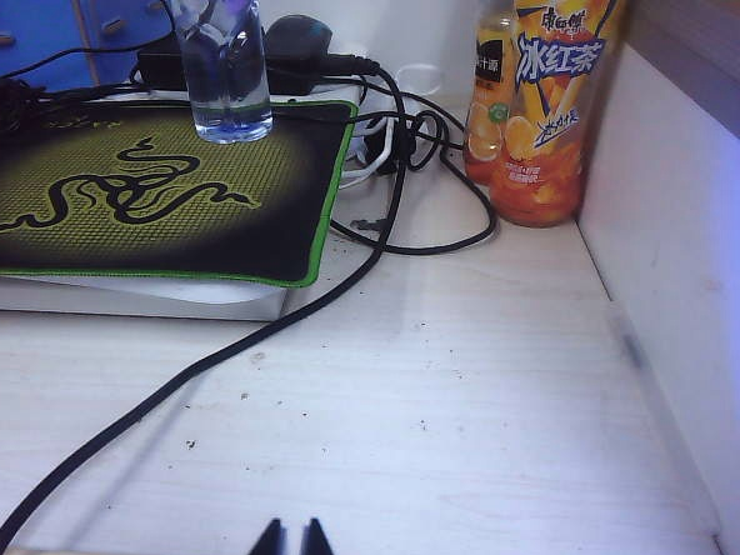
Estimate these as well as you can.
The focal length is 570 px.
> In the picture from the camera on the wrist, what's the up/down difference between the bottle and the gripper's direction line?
0.4 inches up.
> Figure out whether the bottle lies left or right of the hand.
Left.
